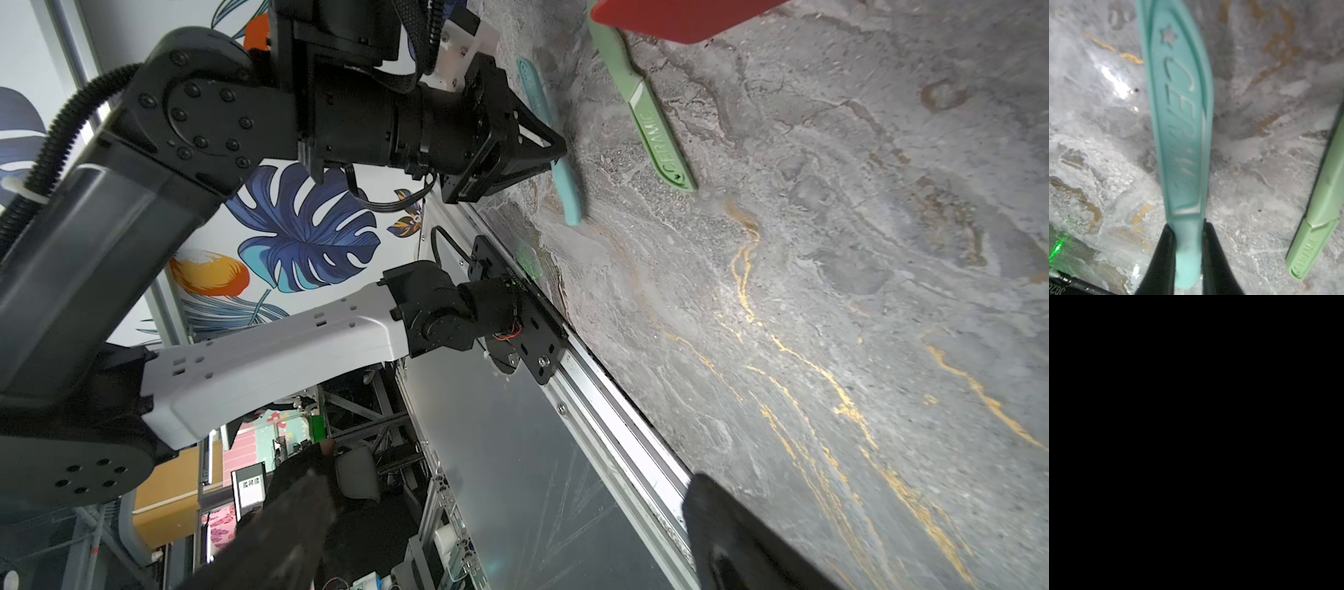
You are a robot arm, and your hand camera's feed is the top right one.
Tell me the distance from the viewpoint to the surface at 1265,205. Approximately 0.109 m.
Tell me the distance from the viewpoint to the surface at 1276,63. Approximately 0.064 m.
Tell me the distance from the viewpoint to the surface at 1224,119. Approximately 0.075 m.
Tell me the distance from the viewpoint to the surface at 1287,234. Approximately 0.128 m.
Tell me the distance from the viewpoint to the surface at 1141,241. Approximately 0.125 m.
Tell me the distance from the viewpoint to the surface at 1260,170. Approximately 0.093 m.
